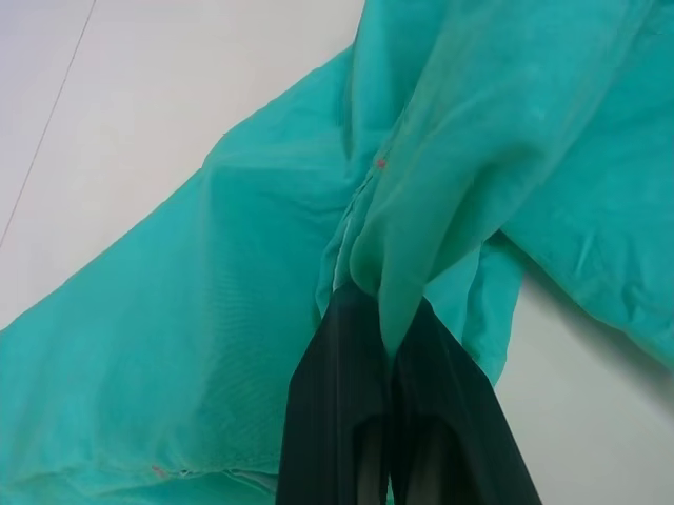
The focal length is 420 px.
Measured from the camera, the spot at <41, 128> is 24.9 centimetres away.
From the viewpoint of this photo, the spot at <562, 266> is 11.3 centimetres away.
A string stretched from the spot at <587, 219> to the spot at <484, 260> would measure 2.8 centimetres.
The spot at <592, 239> and the spot at <562, 266> are 1.0 centimetres apart.
By my estimate, the spot at <587, 219> is 11.0 centimetres from the camera.
Seen from the camera, the spot at <592, 239> lies at a depth of 10.9 centimetres.
Of the spot at <626, 270> and the spot at <119, 210>, the one sitting further away is the spot at <119, 210>.
